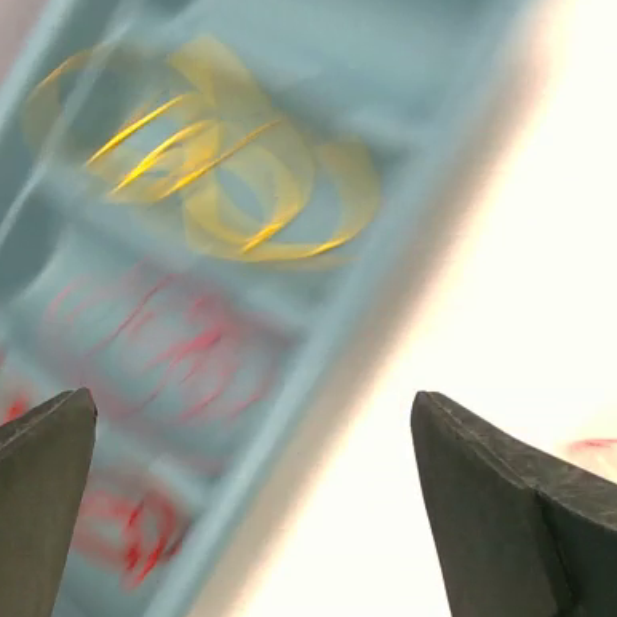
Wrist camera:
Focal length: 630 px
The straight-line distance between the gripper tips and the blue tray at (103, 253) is 338 millimeters.
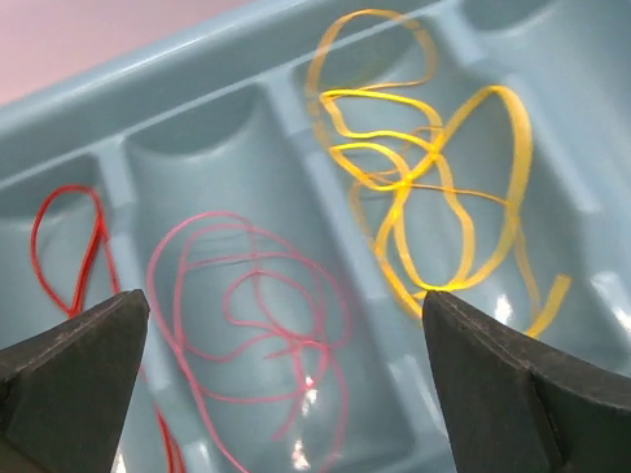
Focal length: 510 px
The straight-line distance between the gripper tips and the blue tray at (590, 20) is 338 millimeters.
